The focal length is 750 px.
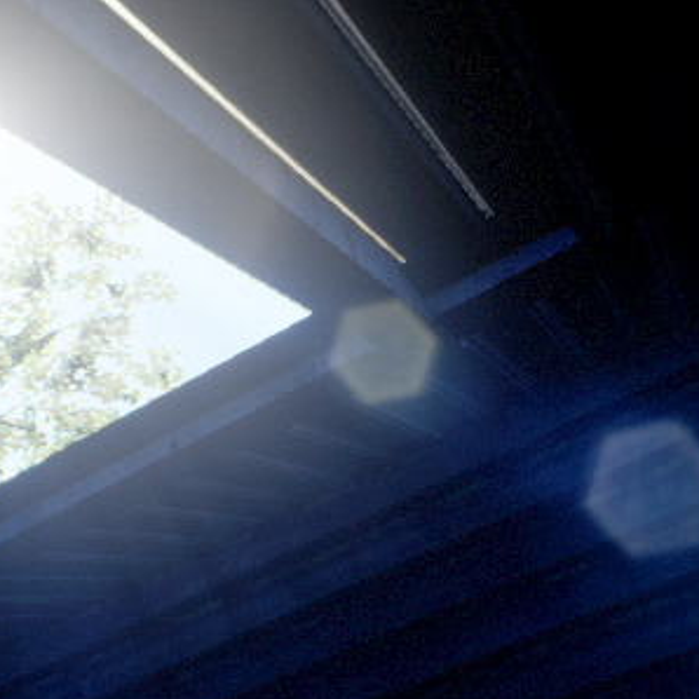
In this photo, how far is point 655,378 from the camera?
2.82 metres

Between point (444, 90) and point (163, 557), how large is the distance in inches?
108

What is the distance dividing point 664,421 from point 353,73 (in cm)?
197

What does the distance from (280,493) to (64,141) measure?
2.24 metres

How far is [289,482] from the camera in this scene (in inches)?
126

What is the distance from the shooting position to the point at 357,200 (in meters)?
1.72

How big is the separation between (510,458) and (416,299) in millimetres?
1312

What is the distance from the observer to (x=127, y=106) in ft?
3.97

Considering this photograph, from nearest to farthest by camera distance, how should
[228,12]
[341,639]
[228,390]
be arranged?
[228,12]
[228,390]
[341,639]

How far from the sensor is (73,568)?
3389 millimetres

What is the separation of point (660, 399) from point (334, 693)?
1.83 meters

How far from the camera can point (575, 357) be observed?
2854 mm

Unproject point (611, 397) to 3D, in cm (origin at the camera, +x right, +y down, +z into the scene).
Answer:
(106, 19, 290)

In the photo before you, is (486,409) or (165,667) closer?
(486,409)

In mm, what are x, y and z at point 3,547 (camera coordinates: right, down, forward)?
(-1062, 641, 2601)

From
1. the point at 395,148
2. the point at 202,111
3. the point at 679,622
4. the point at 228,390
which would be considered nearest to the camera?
the point at 202,111

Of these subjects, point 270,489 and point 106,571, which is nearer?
point 270,489

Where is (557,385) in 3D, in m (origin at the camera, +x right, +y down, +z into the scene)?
(0.87, 0.15, 3.03)

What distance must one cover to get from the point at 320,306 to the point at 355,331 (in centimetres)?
18

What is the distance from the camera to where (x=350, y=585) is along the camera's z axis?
3252 millimetres

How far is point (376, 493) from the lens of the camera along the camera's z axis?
3.32m

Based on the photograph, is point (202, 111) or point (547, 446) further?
point (547, 446)

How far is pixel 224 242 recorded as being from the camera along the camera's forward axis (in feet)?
5.03
